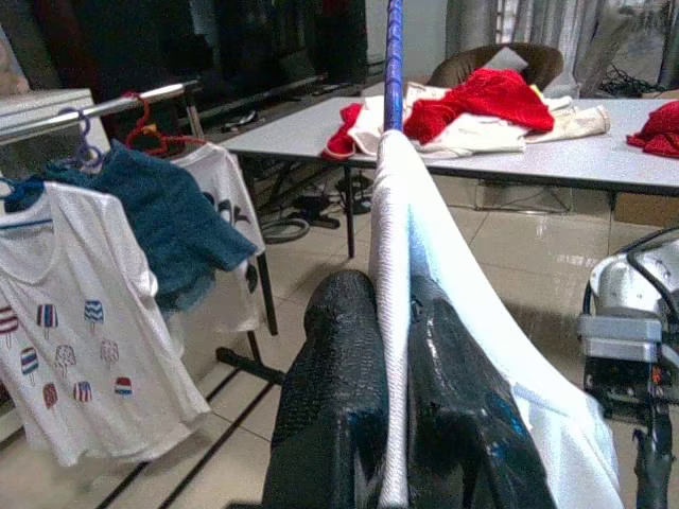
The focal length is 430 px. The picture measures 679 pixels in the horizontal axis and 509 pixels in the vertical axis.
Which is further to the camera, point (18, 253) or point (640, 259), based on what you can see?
point (18, 253)

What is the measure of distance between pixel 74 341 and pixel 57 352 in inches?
1.65

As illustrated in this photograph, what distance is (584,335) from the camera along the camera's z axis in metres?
0.35

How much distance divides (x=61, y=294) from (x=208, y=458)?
0.60 metres

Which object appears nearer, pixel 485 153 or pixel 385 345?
pixel 385 345

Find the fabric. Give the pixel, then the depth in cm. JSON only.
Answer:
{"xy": [395, 318], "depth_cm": 7.2}

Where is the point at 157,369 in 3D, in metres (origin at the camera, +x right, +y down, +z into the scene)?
(-0.397, 0.240, 0.905)

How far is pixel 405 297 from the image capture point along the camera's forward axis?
74 mm

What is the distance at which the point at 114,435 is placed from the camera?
37.16 inches

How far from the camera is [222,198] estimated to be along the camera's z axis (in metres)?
1.00

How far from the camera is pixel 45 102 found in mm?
1120

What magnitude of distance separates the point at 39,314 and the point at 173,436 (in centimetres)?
38.9

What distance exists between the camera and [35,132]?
742 mm

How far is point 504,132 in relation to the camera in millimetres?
970

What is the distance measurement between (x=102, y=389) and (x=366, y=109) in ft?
2.90

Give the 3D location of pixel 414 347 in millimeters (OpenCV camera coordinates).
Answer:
(11, 15, 70)

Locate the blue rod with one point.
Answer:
[395, 64]

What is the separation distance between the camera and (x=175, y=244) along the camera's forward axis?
88.4 centimetres

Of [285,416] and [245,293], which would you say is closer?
[285,416]
